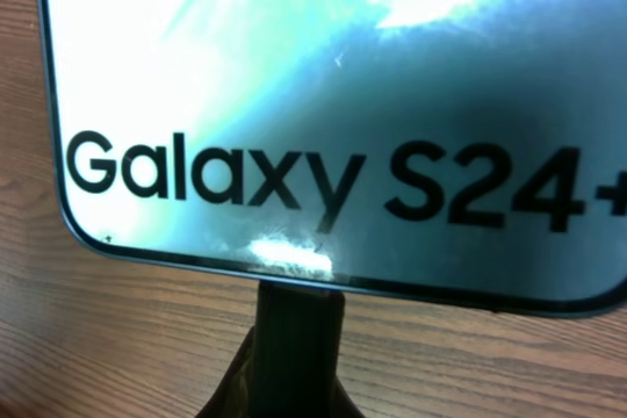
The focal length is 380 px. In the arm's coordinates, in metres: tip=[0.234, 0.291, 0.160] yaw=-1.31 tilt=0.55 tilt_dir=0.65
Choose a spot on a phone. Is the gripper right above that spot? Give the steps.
Phone: pixel (400, 149)
Where the gripper would land: (345, 276)
Error right in the image ~ 0.026 m
Error up in the image ~ 0.038 m
Image right, in the arm's axes = (cos(yaw), sin(yaw)) = (cos(-1.31), sin(-1.31)) = (0.258, -0.966)
Image up, in the arm's axes = (-sin(yaw), cos(yaw)) = (0.966, 0.258)
Move = error right * image right + error up * image up = 0.026 * (0.258, -0.966) + 0.038 * (0.966, 0.258) = (0.043, -0.015) m
New position = tip + move = (0.234, 0.291) + (0.043, -0.015) = (0.277, 0.276) m
Distance to move = sqrt(0.043**2 + (-0.015)**2) = 0.046 m
Lined up (within 0.02 m)? 0.046 >= 0.02, so no
